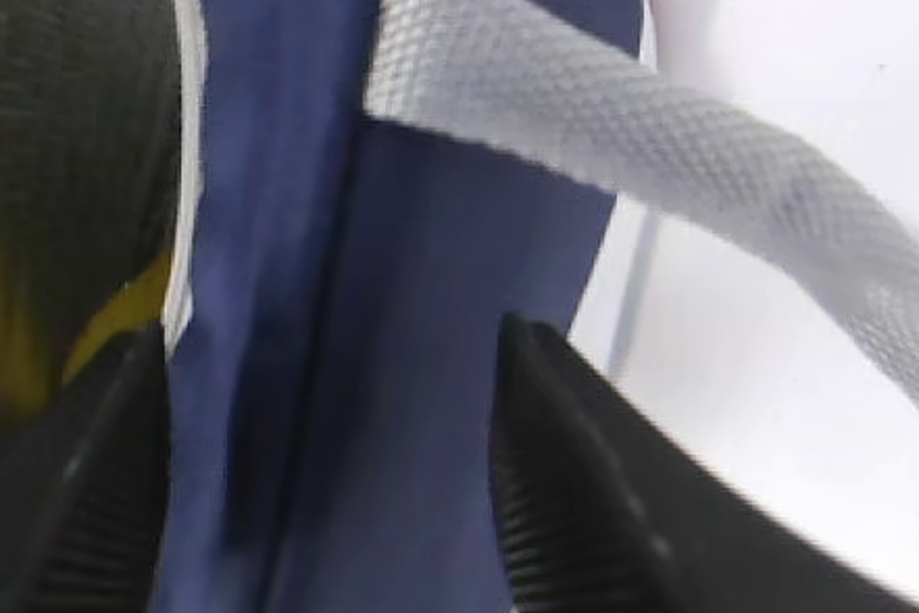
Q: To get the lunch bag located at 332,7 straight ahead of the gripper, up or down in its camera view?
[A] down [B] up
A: B
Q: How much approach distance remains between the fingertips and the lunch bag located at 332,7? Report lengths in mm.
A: 8 millimeters
